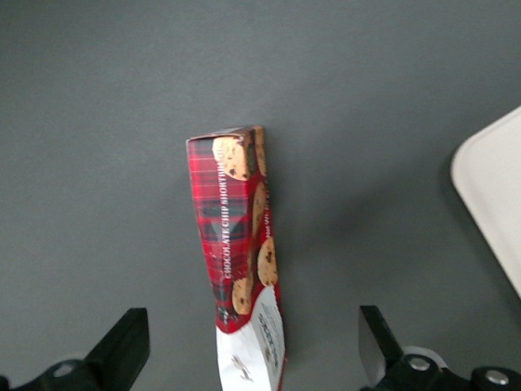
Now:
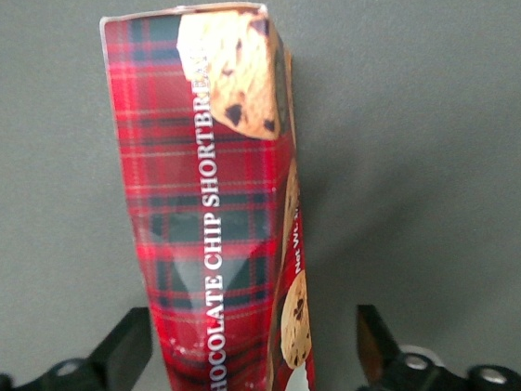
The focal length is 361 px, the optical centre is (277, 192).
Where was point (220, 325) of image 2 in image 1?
[228, 246]
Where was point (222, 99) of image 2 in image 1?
[228, 167]
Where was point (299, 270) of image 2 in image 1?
[269, 236]
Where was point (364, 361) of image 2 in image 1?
on the gripper
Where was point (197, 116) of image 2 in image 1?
[219, 172]
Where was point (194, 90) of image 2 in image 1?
[218, 164]
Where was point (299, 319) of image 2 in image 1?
[269, 262]
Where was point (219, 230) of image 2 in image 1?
[227, 212]
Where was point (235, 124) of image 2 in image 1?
[232, 175]
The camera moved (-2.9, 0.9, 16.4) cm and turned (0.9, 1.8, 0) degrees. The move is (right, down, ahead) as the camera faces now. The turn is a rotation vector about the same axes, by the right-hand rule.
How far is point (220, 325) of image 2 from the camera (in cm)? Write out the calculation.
In image 1: (228, 246)
Lens distortion: small
Without the rotation = (228, 246) rotated by (-0.9, -1.8, 0) degrees = (216, 252)
Shift in y = 252 − 325 = -73 px
Pixels from centre = 252 − 192 = 60 px
Depth = (focal length × move down − pixels from centre × move ahead) ÷ shift = (361 × 0.9 − 60 × 16.4) ÷ (-73) = (324.9 − 984) ÷ (-73) = -659.1 ÷ (-73) = 9.0 cm
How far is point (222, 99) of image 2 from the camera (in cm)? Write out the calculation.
In image 1: (228, 167)
Lens distortion: small
Without the rotation = (228, 167) rotated by (-0.9, -1.8, 0) degrees = (216, 173)
Shift in y = 173 − 99 = 74 px
Pixels from centre = 173 − 192 = -19 px
Depth = (focal length × move down − pixels from centre × move ahead) ÷ shift = (361 × 0.9 − (-19) × 16.4) ÷ 74 = (324.9 − (-311.6)) ÷ 74 = 636.5 ÷ 74 = 8.6 cm
